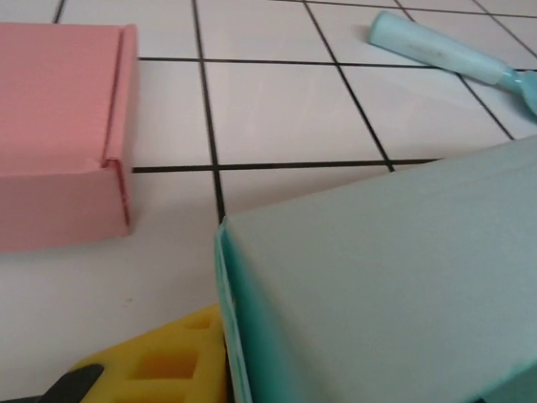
1. How far into the scene is the paper box located at (401, 292), counting from the camera (cm)?
Close to 6.6cm.
2. How much should the claw move across and up or down to aim at the pink box located at (44, 94) (cm)?
Move the gripper 8.7cm to the left and 3.9cm up.
3. would 3cm of forward travel leave the gripper short of the pink box located at (44, 94)
Write 1 for yes and 0 for no.
1
